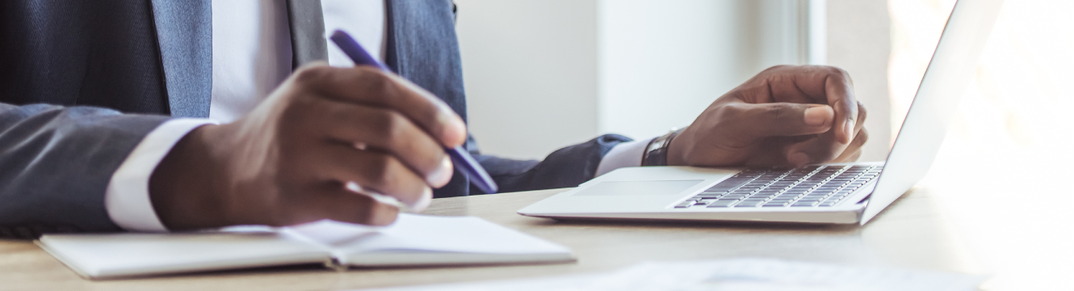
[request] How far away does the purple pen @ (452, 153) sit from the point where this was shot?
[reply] Approximately 0.439 m.
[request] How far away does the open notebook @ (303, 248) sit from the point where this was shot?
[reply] Approximately 0.447 m.
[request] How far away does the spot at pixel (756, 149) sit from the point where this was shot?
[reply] Approximately 0.929 m.
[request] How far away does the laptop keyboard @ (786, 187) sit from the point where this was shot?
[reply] Approximately 0.700 m.
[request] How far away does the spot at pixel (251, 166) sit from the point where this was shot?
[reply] Approximately 0.479 m.
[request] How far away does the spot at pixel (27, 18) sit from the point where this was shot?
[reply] Approximately 0.839 m.
